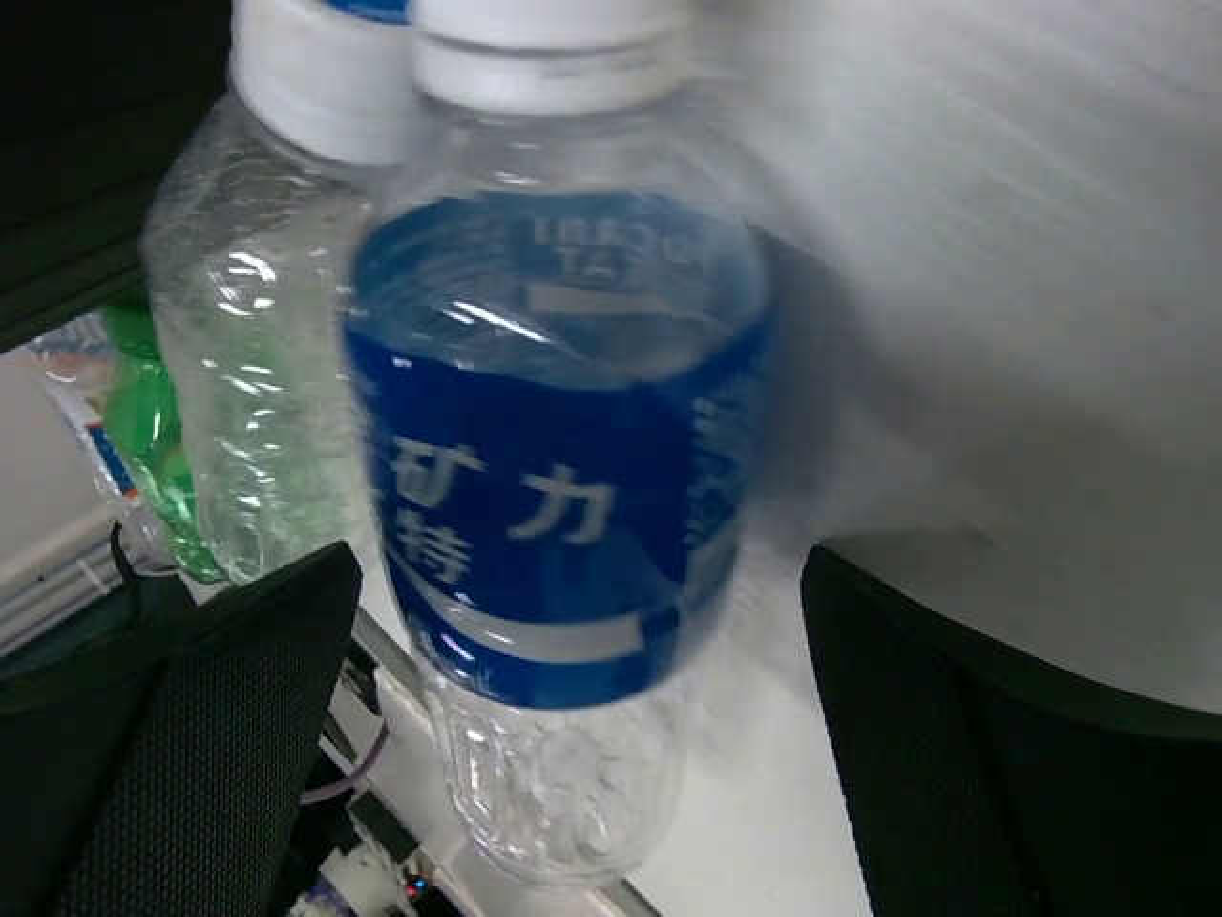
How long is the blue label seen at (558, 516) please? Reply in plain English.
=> Along its longest axis, the blue label seen at (558, 516) measures 80 mm.
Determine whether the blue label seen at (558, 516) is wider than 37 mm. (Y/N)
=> Y.
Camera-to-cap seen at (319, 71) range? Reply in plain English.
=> The distance from the camera to the cap seen at (319, 71) comes out to 99 mm.
